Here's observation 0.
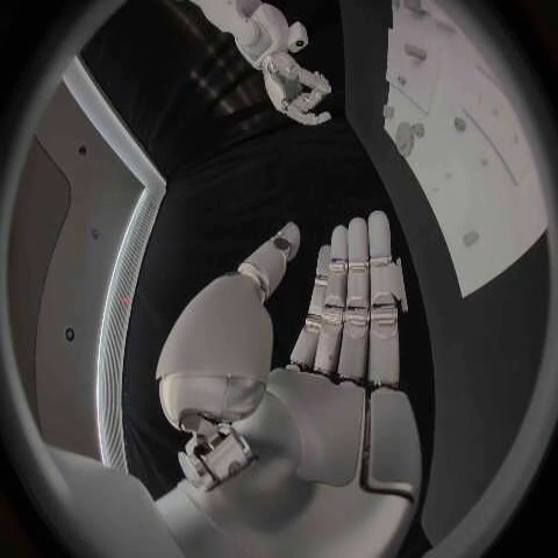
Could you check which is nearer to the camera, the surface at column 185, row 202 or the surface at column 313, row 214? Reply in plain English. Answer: That's the surface at column 313, row 214.
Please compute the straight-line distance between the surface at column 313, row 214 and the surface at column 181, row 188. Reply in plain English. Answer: It comes to 49.9 inches.
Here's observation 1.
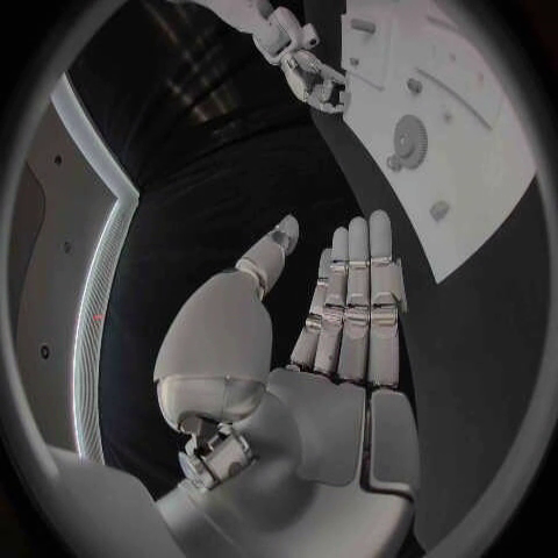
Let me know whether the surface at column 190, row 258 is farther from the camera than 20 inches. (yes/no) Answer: yes
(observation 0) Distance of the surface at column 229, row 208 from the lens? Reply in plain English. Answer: Roughly 37.8 inches from the viewpoint.
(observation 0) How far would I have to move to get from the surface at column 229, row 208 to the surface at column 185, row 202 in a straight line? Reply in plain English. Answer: The distance is about 20.6 inches.
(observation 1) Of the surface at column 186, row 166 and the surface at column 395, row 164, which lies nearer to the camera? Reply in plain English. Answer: Closer: the surface at column 395, row 164
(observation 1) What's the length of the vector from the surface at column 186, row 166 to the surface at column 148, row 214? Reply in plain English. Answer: Best guess: 19.8 inches.
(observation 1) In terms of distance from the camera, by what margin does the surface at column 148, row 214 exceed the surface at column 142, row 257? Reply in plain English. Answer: Close to 7.2 inches.
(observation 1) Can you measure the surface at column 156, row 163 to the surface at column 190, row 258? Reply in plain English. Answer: Approximately 45.1 inches.
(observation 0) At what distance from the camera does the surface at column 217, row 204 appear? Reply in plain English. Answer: Roughly 39.7 inches from the viewpoint.
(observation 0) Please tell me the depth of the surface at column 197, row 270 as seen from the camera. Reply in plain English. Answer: It's 33.2 inches away.
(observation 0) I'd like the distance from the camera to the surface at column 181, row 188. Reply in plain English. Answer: About 49.2 inches.
